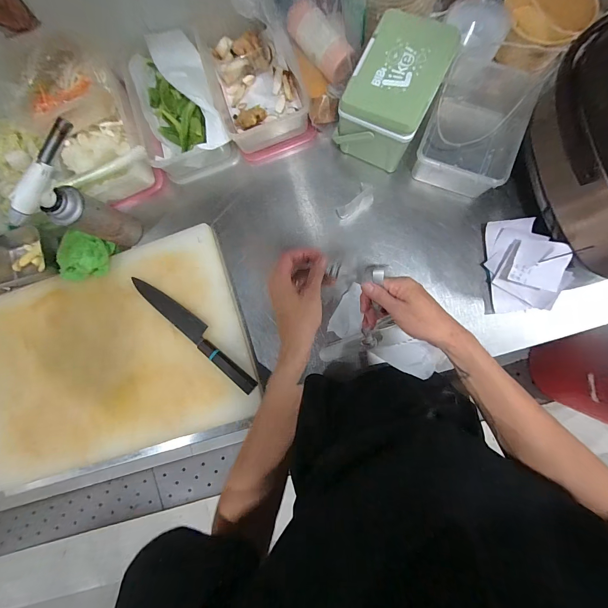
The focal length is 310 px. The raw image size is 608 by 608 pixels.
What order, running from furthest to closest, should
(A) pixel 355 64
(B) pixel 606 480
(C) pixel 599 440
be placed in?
(C) pixel 599 440
(A) pixel 355 64
(B) pixel 606 480

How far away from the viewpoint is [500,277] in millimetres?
551

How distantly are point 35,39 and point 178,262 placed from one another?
0.440m

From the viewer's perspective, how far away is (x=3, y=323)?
2.175 ft

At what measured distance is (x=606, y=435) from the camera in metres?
1.222

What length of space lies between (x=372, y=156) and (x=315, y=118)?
131mm

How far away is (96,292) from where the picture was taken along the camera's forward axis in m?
0.635

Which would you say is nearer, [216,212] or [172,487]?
[216,212]

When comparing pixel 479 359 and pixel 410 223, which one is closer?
pixel 479 359

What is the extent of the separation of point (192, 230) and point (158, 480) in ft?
4.396

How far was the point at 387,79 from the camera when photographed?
47.2cm

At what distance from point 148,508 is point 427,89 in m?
1.870

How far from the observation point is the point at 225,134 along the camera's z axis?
560 millimetres

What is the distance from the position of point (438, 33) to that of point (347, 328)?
1.630ft

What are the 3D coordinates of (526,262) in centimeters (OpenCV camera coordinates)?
(37.1, -7.0, 51.2)

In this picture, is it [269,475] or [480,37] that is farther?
[480,37]

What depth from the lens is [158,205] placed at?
0.663 metres

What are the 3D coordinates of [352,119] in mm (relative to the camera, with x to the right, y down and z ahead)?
(79, -301, 502)

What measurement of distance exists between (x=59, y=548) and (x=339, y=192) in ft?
6.943

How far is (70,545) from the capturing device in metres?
1.512

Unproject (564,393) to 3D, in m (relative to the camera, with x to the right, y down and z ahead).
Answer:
(0.968, 0.332, 1.144)

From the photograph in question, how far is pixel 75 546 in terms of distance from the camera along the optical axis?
5.096 ft

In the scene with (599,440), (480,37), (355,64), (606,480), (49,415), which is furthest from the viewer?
(599,440)
